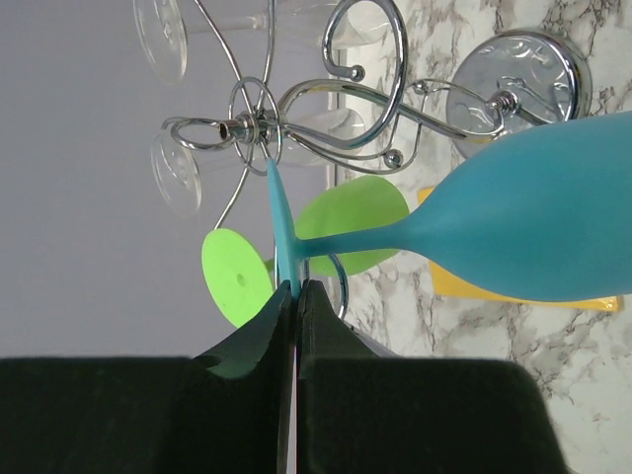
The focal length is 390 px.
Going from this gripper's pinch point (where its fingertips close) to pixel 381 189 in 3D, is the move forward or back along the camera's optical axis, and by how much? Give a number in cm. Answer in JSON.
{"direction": "forward", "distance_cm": 17.3}

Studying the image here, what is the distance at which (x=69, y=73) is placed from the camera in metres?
0.416

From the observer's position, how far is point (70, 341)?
494 mm

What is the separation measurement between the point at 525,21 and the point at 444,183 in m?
0.340

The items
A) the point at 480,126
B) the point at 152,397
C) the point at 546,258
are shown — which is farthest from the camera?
the point at 480,126

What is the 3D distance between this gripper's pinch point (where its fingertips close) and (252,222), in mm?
490

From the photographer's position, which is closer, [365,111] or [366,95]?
[366,95]

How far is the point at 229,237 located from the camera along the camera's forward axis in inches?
9.70

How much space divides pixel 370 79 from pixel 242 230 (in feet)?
0.984

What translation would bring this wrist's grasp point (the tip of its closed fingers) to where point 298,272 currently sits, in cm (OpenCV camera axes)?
(-0.1, -0.7, -0.5)

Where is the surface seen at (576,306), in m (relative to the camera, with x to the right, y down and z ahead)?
(0.272, 0.068, 0.407)

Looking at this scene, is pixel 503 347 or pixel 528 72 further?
pixel 503 347

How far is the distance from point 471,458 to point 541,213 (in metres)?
0.130

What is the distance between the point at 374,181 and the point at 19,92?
1.237 ft

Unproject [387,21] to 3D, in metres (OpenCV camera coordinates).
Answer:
(0.090, -0.294, 0.511)

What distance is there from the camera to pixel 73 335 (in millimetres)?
495

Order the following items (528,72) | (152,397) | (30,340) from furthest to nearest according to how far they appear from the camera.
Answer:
1. (30,340)
2. (528,72)
3. (152,397)

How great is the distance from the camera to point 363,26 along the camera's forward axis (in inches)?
21.50

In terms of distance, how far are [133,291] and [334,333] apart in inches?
20.19

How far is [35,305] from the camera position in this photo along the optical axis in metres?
0.458

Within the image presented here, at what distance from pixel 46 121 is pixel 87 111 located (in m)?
0.042

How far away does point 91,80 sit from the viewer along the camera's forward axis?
430 millimetres

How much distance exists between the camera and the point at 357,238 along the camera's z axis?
15.3cm

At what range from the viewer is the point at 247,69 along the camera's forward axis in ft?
1.777

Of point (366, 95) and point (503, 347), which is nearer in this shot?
point (366, 95)

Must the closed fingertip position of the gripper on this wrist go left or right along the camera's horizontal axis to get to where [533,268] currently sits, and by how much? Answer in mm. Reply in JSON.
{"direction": "right", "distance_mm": 87}

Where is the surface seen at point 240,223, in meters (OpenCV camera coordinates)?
(-0.125, -0.029, 0.613)
